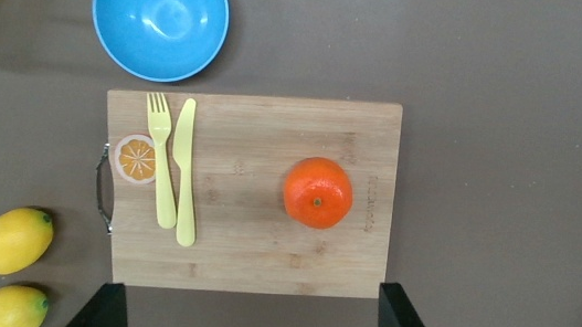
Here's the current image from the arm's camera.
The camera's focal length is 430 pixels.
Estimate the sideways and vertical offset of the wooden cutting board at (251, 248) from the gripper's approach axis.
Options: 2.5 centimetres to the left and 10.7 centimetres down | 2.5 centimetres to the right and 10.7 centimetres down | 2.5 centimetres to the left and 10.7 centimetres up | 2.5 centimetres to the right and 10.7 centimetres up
2.5 centimetres to the left and 10.7 centimetres down
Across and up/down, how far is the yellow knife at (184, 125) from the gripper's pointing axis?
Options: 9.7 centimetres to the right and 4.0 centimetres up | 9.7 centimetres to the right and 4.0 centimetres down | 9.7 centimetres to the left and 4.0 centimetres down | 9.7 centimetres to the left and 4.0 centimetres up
9.7 centimetres to the left and 4.0 centimetres up
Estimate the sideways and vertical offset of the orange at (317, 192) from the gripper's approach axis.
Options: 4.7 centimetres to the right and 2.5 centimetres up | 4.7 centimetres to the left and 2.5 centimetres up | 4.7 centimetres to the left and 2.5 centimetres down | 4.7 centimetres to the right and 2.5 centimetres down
4.7 centimetres to the right and 2.5 centimetres down
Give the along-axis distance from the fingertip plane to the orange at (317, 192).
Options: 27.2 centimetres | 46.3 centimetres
27.2 centimetres
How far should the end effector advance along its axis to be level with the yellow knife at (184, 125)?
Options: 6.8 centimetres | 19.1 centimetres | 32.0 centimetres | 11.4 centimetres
32.0 centimetres
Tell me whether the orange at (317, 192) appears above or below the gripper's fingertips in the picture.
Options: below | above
above
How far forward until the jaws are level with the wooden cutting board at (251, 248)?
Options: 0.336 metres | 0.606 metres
0.336 metres
